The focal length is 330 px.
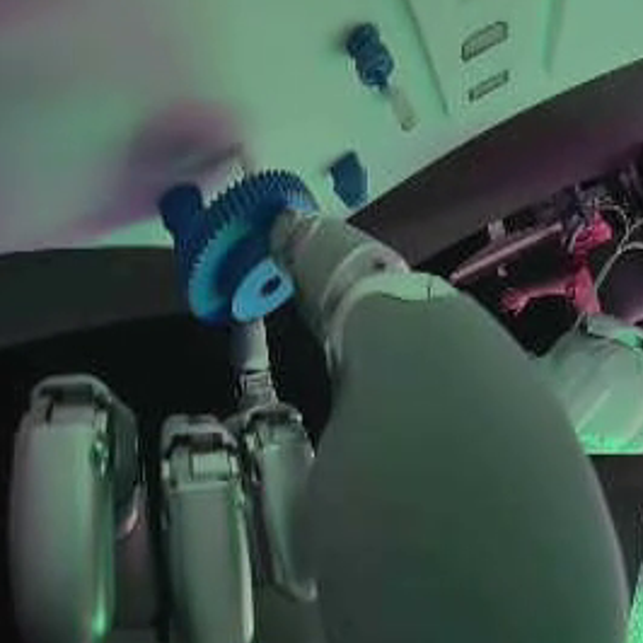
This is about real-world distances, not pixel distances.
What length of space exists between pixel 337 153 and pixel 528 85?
12.7 cm

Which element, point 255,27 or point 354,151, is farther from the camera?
point 354,151

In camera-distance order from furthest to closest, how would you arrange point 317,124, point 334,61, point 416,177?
point 416,177 → point 317,124 → point 334,61

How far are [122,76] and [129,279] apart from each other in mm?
155

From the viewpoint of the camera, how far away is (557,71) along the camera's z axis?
15.4 centimetres

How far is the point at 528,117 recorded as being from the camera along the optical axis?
21.0cm

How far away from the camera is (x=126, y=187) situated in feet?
0.425

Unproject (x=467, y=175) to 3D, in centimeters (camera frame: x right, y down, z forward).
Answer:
(13.9, -11.8, 29.3)

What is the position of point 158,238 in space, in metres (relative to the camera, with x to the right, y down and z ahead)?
(-0.094, -0.041, 0.178)

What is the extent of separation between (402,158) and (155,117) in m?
0.167

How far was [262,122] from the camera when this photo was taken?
5.46 inches

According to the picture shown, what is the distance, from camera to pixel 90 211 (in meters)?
0.128

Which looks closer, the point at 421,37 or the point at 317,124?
the point at 421,37

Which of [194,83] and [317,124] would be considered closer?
[194,83]

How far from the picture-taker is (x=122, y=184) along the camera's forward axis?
12.6 cm

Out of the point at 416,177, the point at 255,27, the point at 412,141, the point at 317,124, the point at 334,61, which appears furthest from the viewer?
the point at 416,177

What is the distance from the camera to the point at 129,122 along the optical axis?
4.01 inches

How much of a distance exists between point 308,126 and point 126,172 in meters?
0.085

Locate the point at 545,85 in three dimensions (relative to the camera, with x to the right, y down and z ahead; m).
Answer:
(0.142, -0.129, 0.168)

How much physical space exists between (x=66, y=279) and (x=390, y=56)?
0.647 ft

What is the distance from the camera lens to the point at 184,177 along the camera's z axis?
146 mm

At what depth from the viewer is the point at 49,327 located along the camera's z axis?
198mm

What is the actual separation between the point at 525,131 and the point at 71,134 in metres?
0.304
